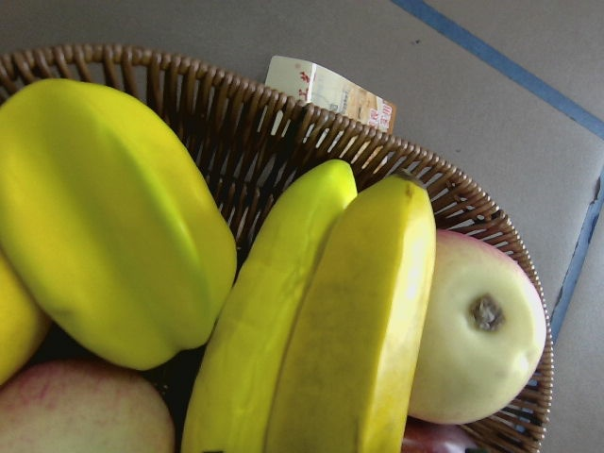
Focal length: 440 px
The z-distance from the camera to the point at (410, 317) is 11.2 cm.
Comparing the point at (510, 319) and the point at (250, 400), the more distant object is the point at (510, 319).
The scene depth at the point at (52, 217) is 12.4 cm.
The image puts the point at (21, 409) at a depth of 13.1 cm.
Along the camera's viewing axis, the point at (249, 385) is 11.8 cm out.
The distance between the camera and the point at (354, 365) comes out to 10.7 cm.
